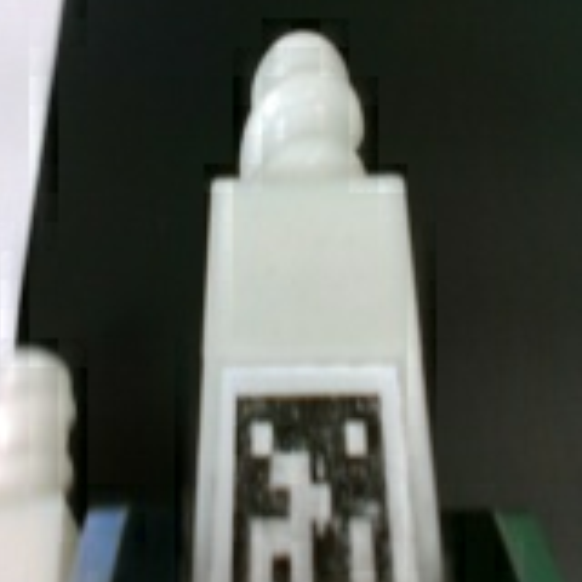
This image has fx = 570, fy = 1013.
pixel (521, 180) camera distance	20 cm.
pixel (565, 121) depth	21 cm.
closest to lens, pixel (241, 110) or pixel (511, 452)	Pixel (511, 452).
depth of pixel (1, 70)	21 cm.
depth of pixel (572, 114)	21 cm.
